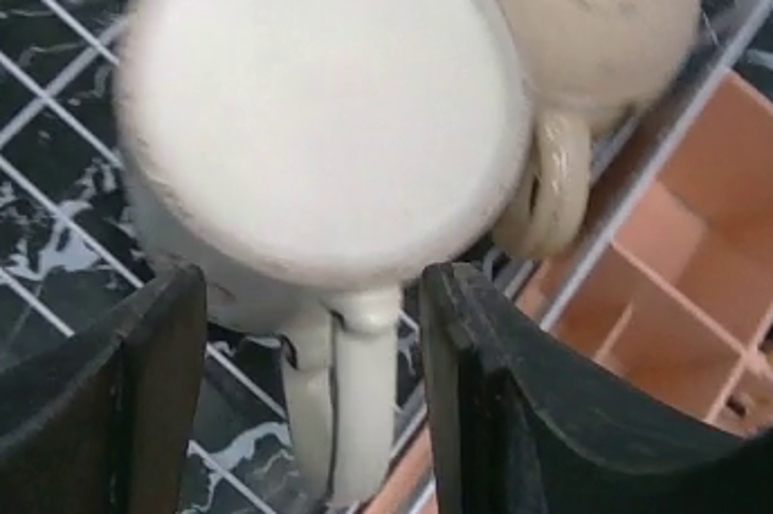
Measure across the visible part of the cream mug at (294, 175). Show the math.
Real size: about 8.6 cm
Opposite edges: (116, 96), (461, 250)
Apparent size = sqrt((461 - 116)^2 + (250 - 96)^2) = 378 px
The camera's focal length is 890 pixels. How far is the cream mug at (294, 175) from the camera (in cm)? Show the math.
Depth = focal length * real size / apparent size = 890 * 8.6 / 378 = 20.2 cm
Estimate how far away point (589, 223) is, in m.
0.29
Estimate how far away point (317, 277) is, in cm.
19.8
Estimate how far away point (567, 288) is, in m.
0.26
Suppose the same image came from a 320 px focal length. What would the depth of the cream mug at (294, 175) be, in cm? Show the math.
Depth = focal length * real size / apparent size = 320 * 8.6 / 378 = 7.3 cm
